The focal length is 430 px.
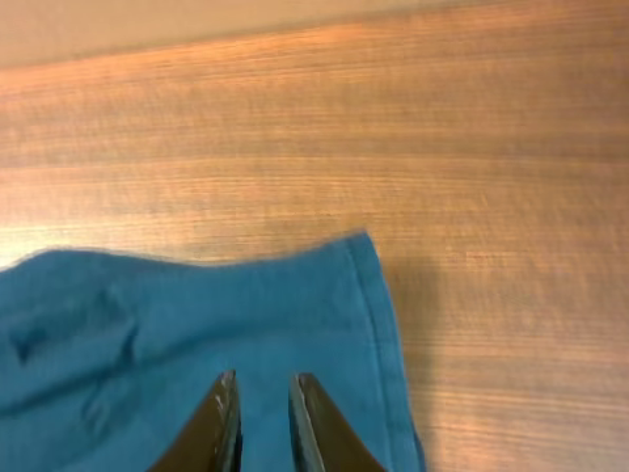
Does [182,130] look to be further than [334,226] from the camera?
Yes

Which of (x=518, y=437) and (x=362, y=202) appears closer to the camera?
(x=518, y=437)

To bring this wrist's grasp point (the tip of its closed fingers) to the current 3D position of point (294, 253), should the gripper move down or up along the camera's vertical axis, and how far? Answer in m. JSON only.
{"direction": "up", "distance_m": 0.025}

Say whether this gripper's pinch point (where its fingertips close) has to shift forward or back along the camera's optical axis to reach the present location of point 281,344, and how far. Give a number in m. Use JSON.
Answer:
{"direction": "forward", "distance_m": 0.116}

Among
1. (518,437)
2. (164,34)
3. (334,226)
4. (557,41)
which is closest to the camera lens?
(518,437)

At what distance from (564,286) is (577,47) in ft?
0.486

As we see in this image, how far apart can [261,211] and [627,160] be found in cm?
19.7

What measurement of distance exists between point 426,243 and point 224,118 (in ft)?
0.490

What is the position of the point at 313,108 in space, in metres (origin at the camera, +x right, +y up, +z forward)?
(-0.001, 0.081, 0.270)

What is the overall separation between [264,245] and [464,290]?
0.354ft

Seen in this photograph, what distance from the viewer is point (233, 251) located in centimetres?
24.2

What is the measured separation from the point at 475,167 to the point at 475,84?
0.056m

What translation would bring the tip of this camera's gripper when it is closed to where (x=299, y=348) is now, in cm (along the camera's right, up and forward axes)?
(0.2, -2.0, 11.5)

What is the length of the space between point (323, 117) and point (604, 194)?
0.157 metres

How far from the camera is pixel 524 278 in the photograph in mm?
221

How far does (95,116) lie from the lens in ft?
0.947

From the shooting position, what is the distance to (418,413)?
8.02 inches

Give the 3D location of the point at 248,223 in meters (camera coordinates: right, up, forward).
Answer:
(-0.039, 0.007, 0.247)

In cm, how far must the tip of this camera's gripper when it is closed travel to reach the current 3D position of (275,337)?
11.8

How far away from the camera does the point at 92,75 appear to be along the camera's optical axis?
11.90 inches

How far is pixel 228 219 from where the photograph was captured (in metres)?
0.249

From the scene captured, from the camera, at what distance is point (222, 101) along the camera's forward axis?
11.03 inches

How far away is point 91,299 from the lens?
222 millimetres

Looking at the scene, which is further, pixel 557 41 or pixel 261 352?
pixel 557 41

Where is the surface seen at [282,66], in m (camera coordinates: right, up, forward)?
(-0.022, 0.114, 0.285)

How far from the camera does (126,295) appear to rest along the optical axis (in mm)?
219

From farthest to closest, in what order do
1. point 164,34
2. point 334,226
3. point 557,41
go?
point 164,34 → point 557,41 → point 334,226
